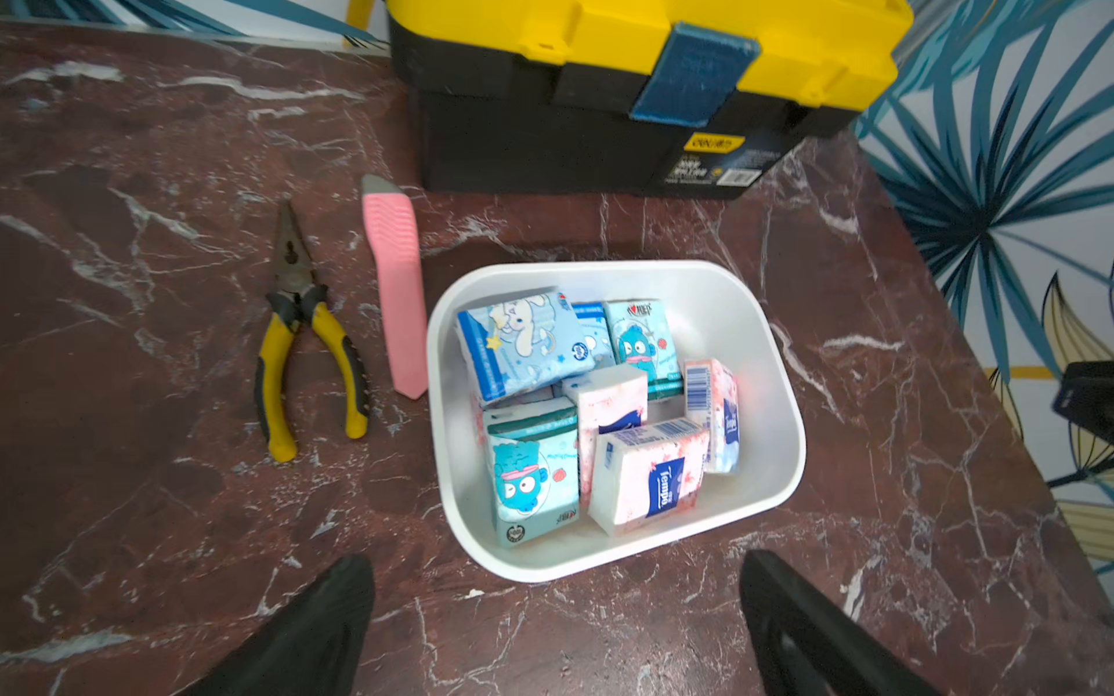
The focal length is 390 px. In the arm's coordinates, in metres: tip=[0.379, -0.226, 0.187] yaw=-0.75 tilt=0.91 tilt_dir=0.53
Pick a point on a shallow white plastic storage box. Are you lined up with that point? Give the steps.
Shallow white plastic storage box: pixel (717, 320)
Spot straight below the gripper: (481, 544)
Error right in the picture ≈ 0.186 m
Error up in the picture ≈ 0.150 m
Picture right, in the arm's axes = (cos(yaw), sin(yaw)) = (cos(-0.75), sin(-0.75)) = (0.732, -0.682)
Picture up, in the arm's axes = (-sin(yaw), cos(yaw)) = (0.682, 0.732)
Move = error right · picture right + error up · picture up = 0.186 · (0.732, -0.682) + 0.150 · (0.682, 0.732) = (0.238, -0.017) m
Target = tip + move = (0.379, -0.226) + (0.238, -0.017) = (0.617, -0.243) m
Length of the move = √(0.238² + (-0.017)²) = 0.239 m
Lined up (within 0.02 m)? 0.239 ≥ 0.02, so no
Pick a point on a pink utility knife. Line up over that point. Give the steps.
Pink utility knife: pixel (389, 211)
Spot straight below the gripper: (481, 544)
Error right in the picture ≈ -0.073 m
Error up in the picture ≈ 0.203 m
Picture right, in the arm's axes = (cos(yaw), sin(yaw)) = (cos(-0.75), sin(-0.75)) = (0.732, -0.682)
Picture up, in the arm's axes = (-sin(yaw), cos(yaw)) = (0.682, 0.732)
Move = error right · picture right + error up · picture up = -0.073 · (0.732, -0.682) + 0.203 · (0.682, 0.732) = (0.085, 0.198) m
Target = tip + move = (0.379, -0.226) + (0.085, 0.198) = (0.464, -0.028) m
Length of the move = √(0.085² + 0.198²) = 0.215 m
Lined up before the move (within 0.02 m)? 0.215 ≥ 0.02, so no
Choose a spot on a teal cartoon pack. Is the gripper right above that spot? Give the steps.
Teal cartoon pack: pixel (524, 341)
Spot straight below the gripper: (481, 544)
Error right in the picture ≈ 0.018 m
Error up in the picture ≈ 0.102 m
Picture right, in the arm's axes = (cos(yaw), sin(yaw)) = (cos(-0.75), sin(-0.75)) = (0.732, -0.682)
Picture up, in the arm's axes = (-sin(yaw), cos(yaw)) = (0.682, 0.732)
Move = error right · picture right + error up · picture up = 0.018 · (0.732, -0.682) + 0.102 · (0.682, 0.732) = (0.083, 0.062) m
Target = tip + move = (0.379, -0.226) + (0.083, 0.062) = (0.462, -0.164) m
Length of the move = √(0.083² + 0.062²) = 0.104 m
Lined up (within 0.02 m)? 0.104 ≥ 0.02, so no
